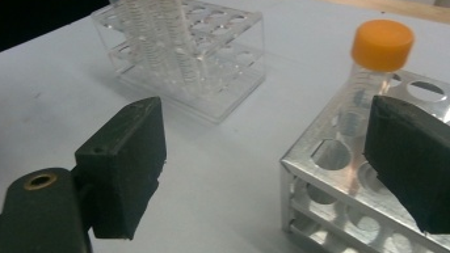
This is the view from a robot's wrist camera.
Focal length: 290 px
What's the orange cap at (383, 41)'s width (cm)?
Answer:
1.9 cm
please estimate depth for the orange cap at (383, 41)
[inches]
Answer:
4.1 in
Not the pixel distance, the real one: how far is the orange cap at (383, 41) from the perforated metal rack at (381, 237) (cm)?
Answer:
9.2 cm
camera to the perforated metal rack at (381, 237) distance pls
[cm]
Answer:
13.4 cm
